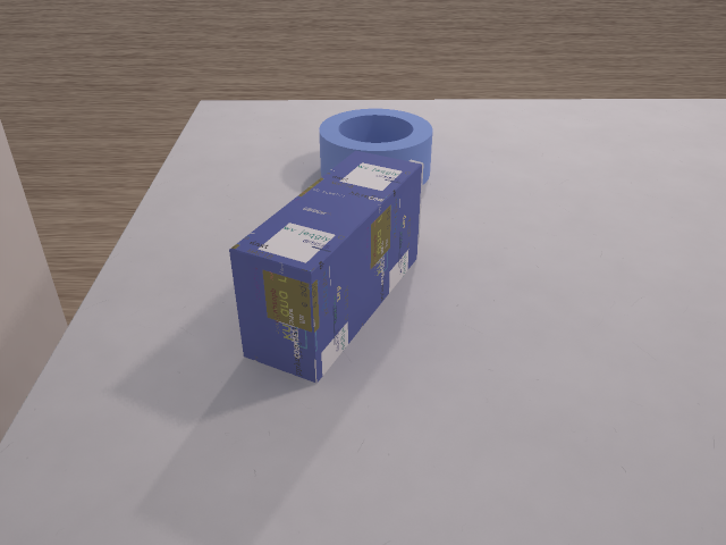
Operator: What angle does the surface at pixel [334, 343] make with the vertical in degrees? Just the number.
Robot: 0
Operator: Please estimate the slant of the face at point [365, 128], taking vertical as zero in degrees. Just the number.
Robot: 0
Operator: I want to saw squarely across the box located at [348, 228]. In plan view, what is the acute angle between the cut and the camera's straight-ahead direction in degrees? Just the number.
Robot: 63
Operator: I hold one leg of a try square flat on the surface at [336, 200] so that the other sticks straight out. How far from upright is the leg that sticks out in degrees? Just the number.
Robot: 0
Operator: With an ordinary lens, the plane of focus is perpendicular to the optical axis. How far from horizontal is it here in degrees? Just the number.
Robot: 56
